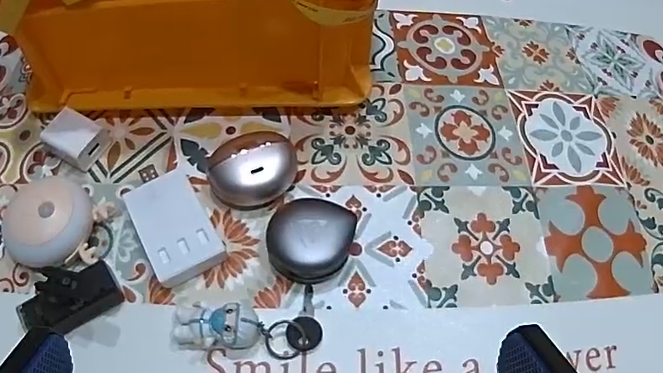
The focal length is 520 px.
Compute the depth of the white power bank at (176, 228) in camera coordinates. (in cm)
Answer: 34 cm.
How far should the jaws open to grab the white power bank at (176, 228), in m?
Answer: My estimate is 0.05 m.
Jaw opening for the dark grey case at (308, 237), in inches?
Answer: Probably around 2 in.
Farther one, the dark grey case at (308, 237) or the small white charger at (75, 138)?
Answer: The small white charger is further.
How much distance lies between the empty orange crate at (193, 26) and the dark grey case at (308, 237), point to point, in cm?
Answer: Straight line: 16 cm.
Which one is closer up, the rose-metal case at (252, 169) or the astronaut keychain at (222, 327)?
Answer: the astronaut keychain
